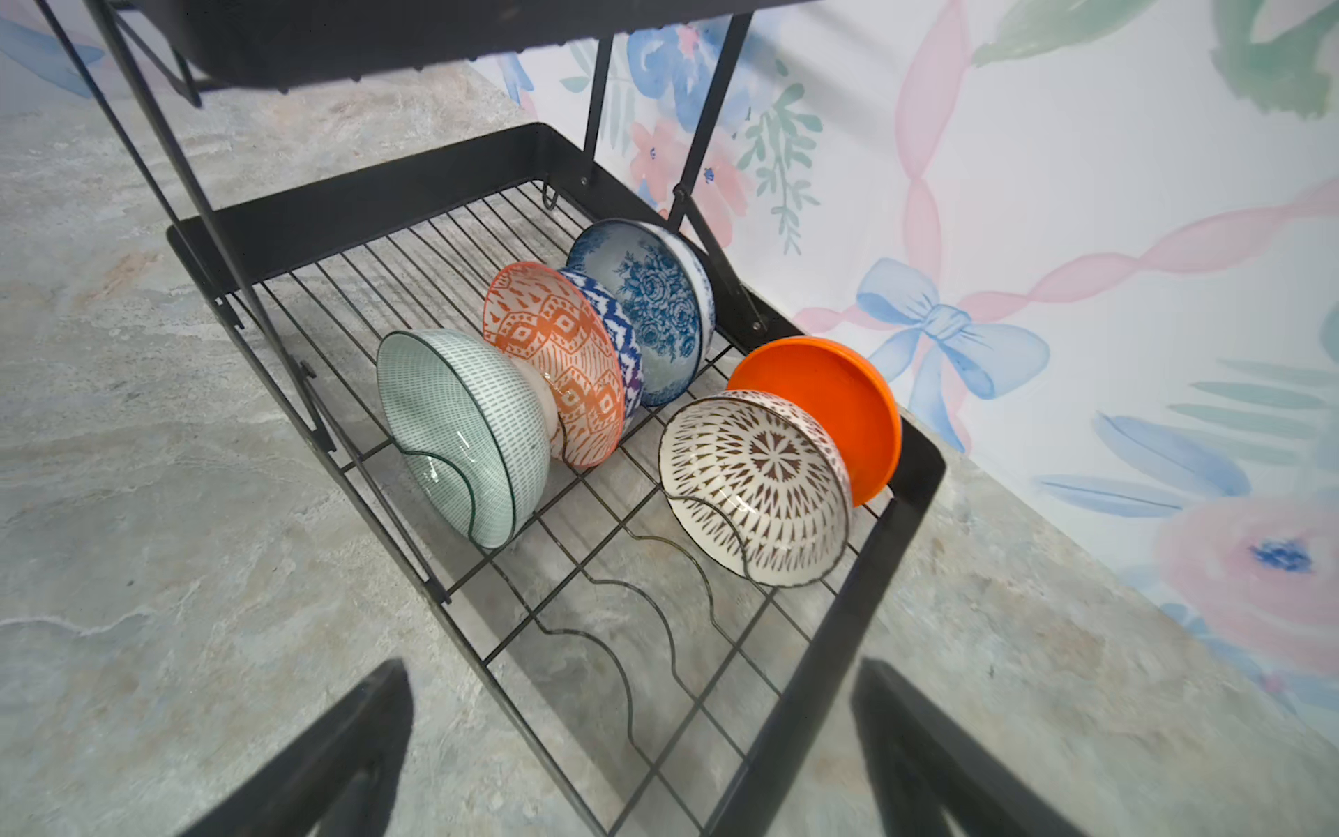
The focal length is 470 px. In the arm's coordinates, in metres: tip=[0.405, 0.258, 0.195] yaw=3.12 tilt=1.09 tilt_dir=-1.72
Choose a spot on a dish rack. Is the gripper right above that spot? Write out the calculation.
Dish rack: at (662, 672)
Where the gripper would land: (543, 737)
Offset right in the image ≈ 0.063 m
Offset up in the image ≈ 0.029 m
Image right, in the arm's axes = (cos(yaw), sin(yaw)) = (cos(3.12), sin(3.12)) = (-1.000, 0.022)
Image up, in the arm's axes = (-sin(yaw), cos(yaw)) = (-0.022, -1.000)
Move = offset right · image right + offset up · image up = 0.063 · (-1.000, 0.022) + 0.029 · (-0.022, -1.000) = (-0.064, -0.028) m
Goal = tip + move = (0.405, 0.258) + (-0.064, -0.028) = (0.341, 0.230) m
Length of the move = √((-0.064)² + (-0.028)²) = 0.070 m
Lined up (within 0.02 m)? 0.070 ≥ 0.02, so no
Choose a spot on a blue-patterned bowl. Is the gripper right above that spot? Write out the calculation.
Blue-patterned bowl: at (602, 300)
Where the gripper would land: (543, 737)
Offset right in the image ≈ 0.000 m
Offset up in the image ≈ 0.172 m
Image right, in the arm's axes = (cos(yaw), sin(yaw)) = (cos(3.12), sin(3.12)) = (-1.000, 0.022)
Image up, in the arm's axes = (-sin(yaw), cos(yaw)) = (-0.022, -1.000)
Move = offset right · image right + offset up · image up = 0.000 · (-1.000, 0.022) + 0.172 · (-0.022, -1.000) = (-0.004, -0.172) m
Goal = tip + move = (0.405, 0.258) + (-0.004, -0.172) = (0.401, 0.086) m
Length of the move = √((-0.004)² + (-0.172)²) = 0.172 m
Lined up (within 0.02 m)? 0.172 ≥ 0.02, so no
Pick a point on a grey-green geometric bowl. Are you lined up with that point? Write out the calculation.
Grey-green geometric bowl: at (485, 416)
Where the gripper would land: (543, 737)
Offset right in the image ≈ -0.045 m
Offset up in the image ≈ 0.100 m
Image right, in the arm's axes = (cos(yaw), sin(yaw)) = (cos(3.12), sin(3.12)) = (-1.000, 0.022)
Image up, in the arm's axes = (-sin(yaw), cos(yaw)) = (-0.022, -1.000)
Move = offset right · image right + offset up · image up = -0.045 · (-1.000, 0.022) + 0.100 · (-0.022, -1.000) = (0.043, -0.101) m
Goal = tip + move = (0.405, 0.258) + (0.043, -0.101) = (0.448, 0.157) m
Length of the move = √(0.043² + (-0.101)²) = 0.110 m
Lined up (within 0.02 m)? 0.110 ≥ 0.02, so no
